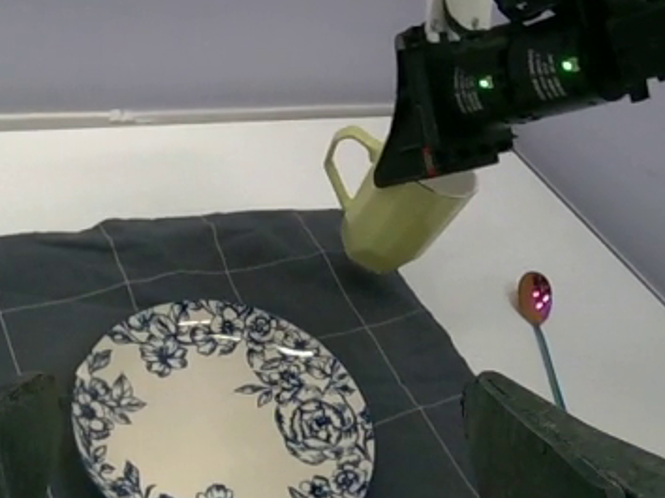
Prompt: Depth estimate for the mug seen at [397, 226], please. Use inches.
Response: About 23.7in.

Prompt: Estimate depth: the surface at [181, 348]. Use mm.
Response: About 546mm.

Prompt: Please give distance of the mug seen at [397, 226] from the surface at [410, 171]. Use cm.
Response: About 7.4cm.

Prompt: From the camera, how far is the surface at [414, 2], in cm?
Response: About 86.9cm.

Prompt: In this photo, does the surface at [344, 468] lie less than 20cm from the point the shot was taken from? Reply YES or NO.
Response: NO.

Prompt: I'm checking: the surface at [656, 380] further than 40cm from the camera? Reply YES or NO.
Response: YES.

